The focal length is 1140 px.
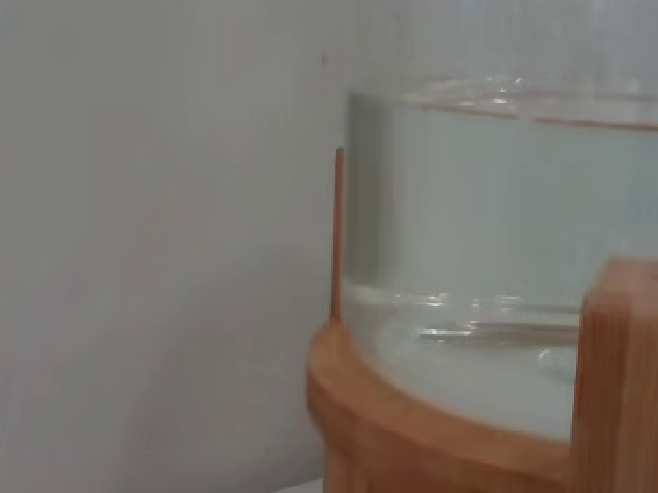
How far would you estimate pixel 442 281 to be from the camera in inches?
9.33

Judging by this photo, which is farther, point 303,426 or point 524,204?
point 303,426

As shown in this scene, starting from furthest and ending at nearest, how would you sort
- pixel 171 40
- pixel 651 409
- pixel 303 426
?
pixel 303 426
pixel 171 40
pixel 651 409

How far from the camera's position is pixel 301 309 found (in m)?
0.413

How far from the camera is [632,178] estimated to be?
210mm

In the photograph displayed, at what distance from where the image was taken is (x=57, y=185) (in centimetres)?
34.7

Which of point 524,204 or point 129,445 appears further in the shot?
point 129,445

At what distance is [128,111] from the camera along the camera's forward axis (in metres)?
0.354

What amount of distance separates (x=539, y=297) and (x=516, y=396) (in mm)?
20

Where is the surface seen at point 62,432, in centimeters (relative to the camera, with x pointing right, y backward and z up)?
(-8.6, -36.9, -6.0)

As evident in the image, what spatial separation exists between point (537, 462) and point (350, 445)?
0.043 metres

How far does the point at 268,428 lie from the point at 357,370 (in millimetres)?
178

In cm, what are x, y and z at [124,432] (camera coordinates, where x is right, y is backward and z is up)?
(-6.9, -38.2, -6.3)

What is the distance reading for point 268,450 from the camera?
42.1 centimetres

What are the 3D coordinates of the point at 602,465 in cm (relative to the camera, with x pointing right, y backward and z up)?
(4.2, -17.3, -3.4)

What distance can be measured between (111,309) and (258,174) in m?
0.067

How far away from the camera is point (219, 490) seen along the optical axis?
0.411m

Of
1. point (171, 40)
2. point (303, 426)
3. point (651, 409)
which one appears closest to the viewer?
point (651, 409)

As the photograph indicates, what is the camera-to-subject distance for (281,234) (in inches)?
15.72

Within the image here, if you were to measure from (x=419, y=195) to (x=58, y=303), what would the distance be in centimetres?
16.3

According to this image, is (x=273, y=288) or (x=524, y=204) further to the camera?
(x=273, y=288)

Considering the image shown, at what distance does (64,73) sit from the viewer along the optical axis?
34.0cm

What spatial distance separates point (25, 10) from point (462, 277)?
0.537ft
